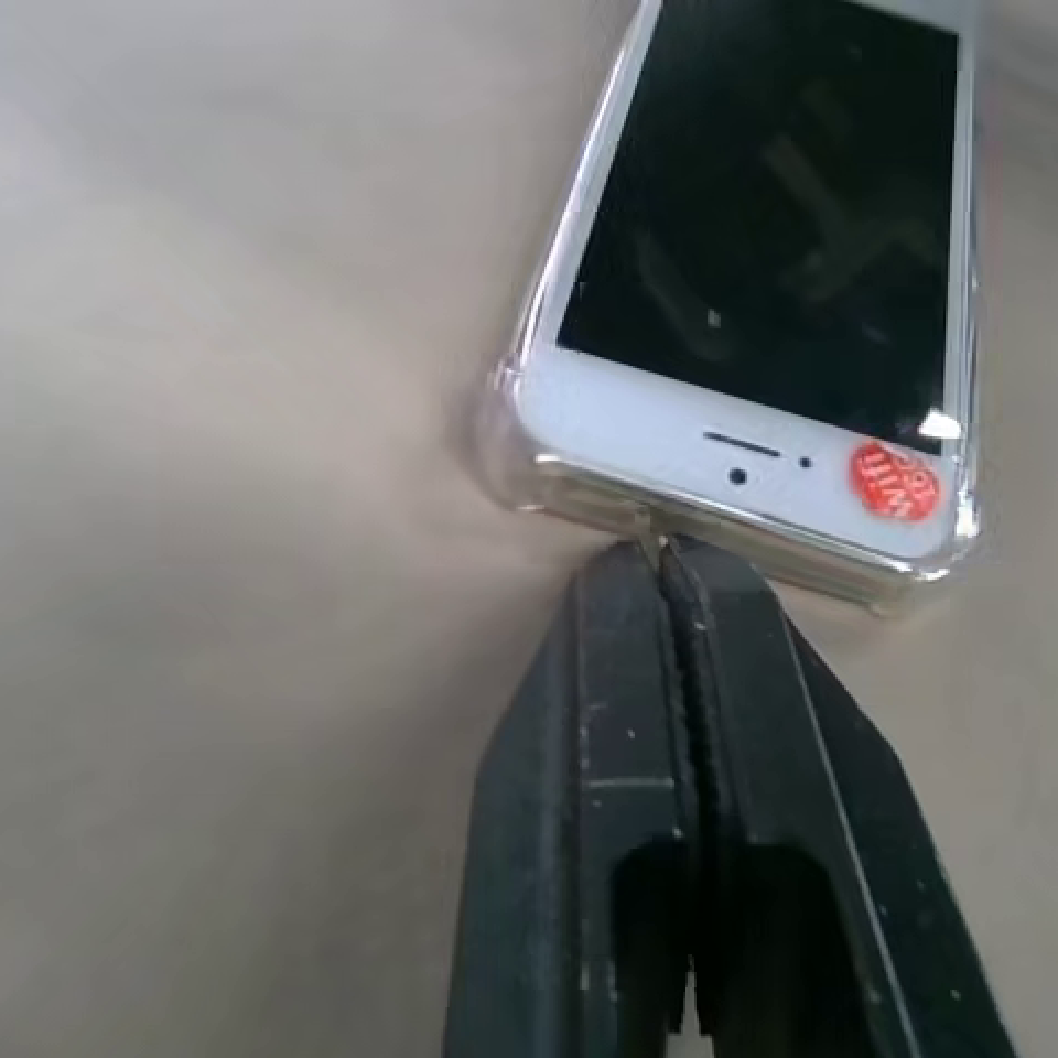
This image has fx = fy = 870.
Q1. How long would a straight line from the round orange sticker at x=895, y=483 to the case at x=527, y=479 be? Use inches. Roughly is fine. Number only.
A1. 2

